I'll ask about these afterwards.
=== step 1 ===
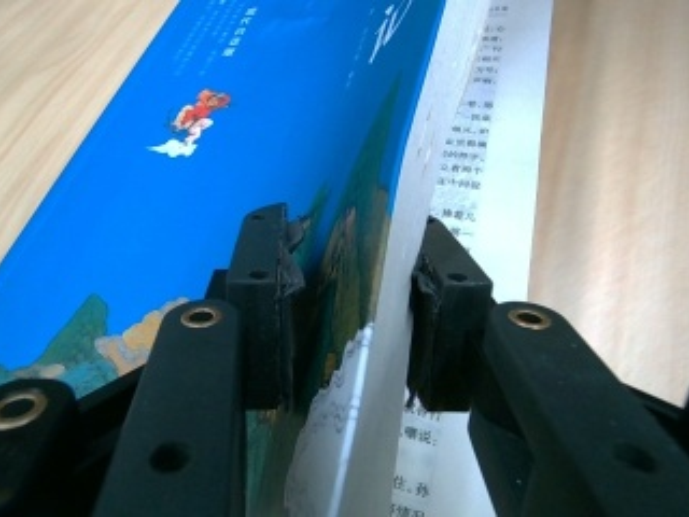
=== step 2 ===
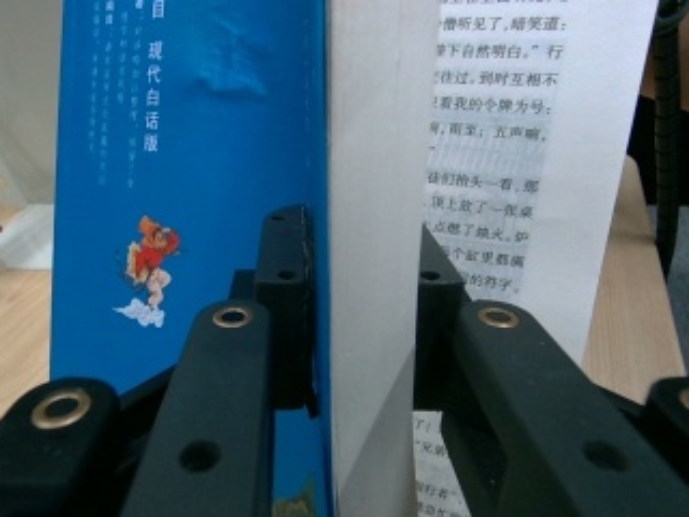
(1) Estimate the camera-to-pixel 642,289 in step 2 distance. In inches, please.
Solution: Roughly 12 inches.
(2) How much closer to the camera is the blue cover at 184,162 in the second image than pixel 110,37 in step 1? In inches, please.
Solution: 4 inches.
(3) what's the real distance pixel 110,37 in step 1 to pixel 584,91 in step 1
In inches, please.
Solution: Roughly 10 inches.
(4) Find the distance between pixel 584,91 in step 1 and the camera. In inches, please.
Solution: Roughly 8 inches.
